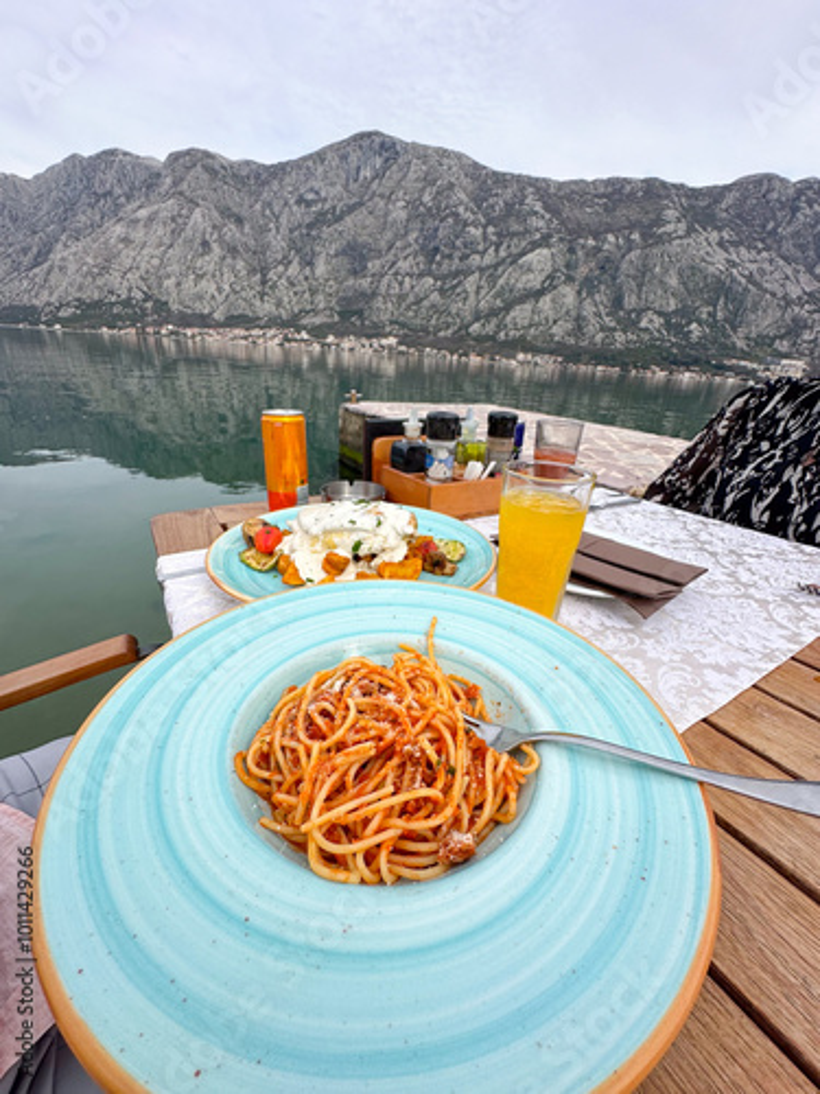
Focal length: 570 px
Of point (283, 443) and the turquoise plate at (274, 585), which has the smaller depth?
The turquoise plate at (274, 585) is nearer the lens.

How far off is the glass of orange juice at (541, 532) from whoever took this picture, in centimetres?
The depth is 48.8 centimetres.

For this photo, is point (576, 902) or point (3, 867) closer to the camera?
It looks like point (576, 902) is nearer.

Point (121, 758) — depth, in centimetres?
It's about 30.4 centimetres away.

